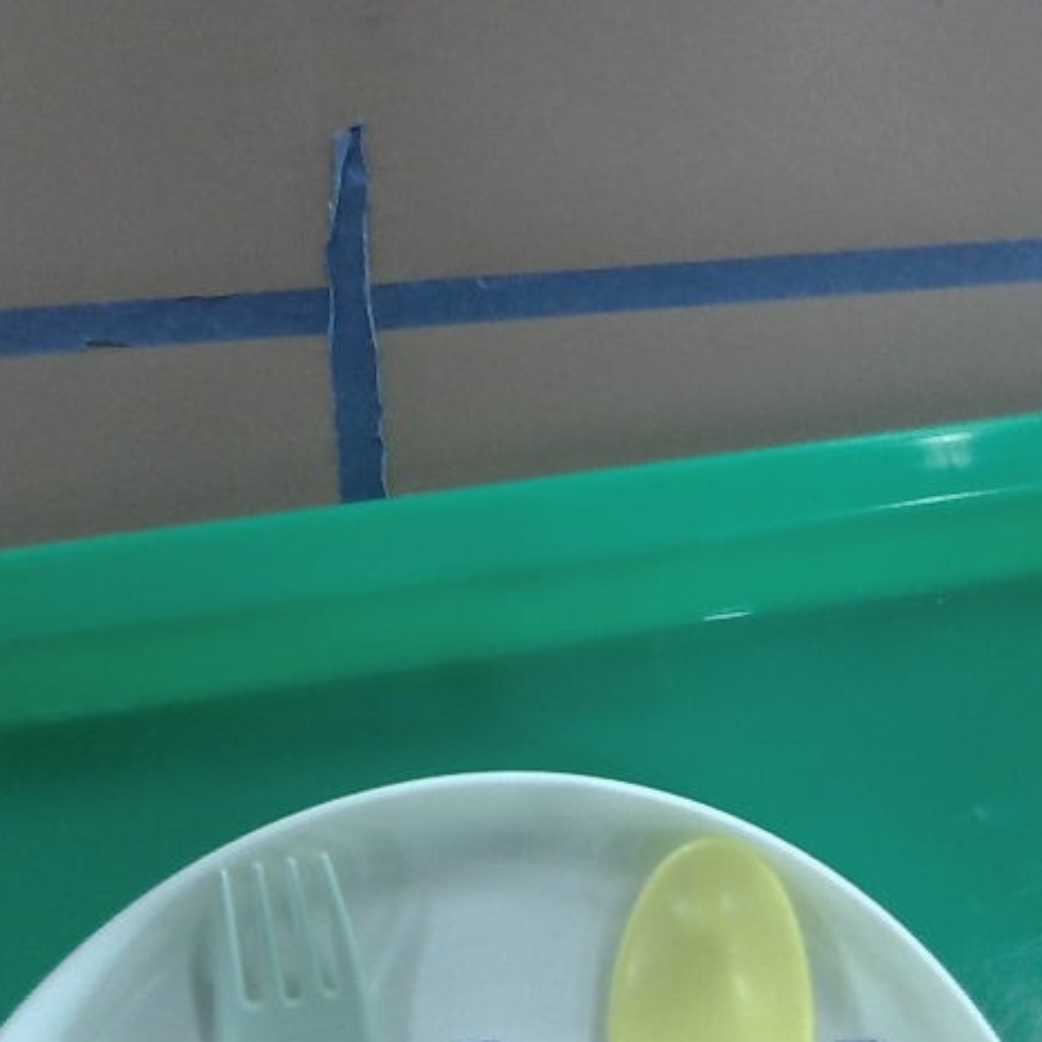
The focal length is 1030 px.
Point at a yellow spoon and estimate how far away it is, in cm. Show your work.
Position in the image: (711, 991)
Edges: (620, 952), (804, 952)
Apparent size = 804 − 620 = 184 px
True size ≈ 3.1 cm
Distance = focal length × true size ÷ apparent size = 1030 × 3.1 ÷ 184 = 17.4 cm
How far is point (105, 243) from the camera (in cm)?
20.5
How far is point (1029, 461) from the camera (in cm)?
17.6
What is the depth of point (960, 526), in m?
0.18
